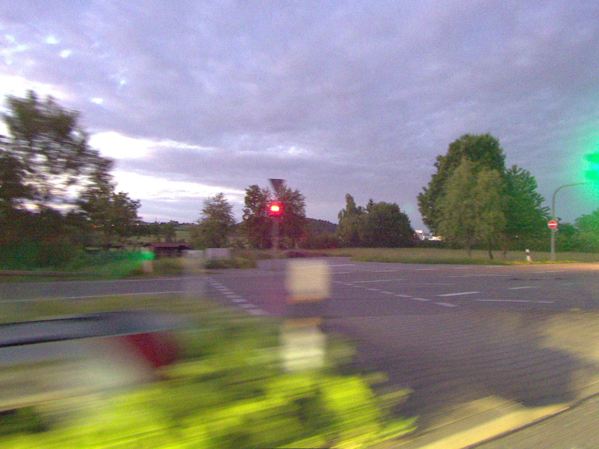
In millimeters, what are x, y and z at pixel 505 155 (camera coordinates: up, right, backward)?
(6497, 20361, -36240)

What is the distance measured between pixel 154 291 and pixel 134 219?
5868 centimetres

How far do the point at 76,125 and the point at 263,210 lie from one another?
208ft

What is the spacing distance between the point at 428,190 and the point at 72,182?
106 feet

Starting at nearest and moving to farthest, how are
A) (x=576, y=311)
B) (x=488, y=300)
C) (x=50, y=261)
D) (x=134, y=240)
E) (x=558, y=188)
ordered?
1. (x=576, y=311)
2. (x=488, y=300)
3. (x=50, y=261)
4. (x=558, y=188)
5. (x=134, y=240)

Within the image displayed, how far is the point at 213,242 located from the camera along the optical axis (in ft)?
152

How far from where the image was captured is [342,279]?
13.3 metres

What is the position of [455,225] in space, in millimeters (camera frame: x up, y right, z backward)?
(-101, 13236, -31065)

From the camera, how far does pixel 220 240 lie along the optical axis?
4931cm

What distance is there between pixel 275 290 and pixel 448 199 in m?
29.4

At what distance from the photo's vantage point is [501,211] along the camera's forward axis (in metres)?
31.2

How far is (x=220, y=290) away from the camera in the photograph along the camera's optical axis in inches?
394

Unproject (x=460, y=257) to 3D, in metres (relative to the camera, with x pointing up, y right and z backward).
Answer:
(-2.18, 11.16, -25.40)

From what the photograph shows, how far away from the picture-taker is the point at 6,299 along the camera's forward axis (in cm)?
821

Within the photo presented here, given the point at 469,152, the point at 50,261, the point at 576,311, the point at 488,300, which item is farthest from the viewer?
the point at 469,152

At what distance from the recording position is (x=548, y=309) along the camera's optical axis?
6750 mm

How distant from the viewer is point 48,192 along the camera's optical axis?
1508cm

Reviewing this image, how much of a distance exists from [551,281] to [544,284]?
1.32 m

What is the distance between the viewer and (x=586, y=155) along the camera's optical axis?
6.28 metres

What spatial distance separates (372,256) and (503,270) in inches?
458

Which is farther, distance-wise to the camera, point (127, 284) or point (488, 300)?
point (127, 284)

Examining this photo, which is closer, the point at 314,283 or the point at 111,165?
the point at 314,283
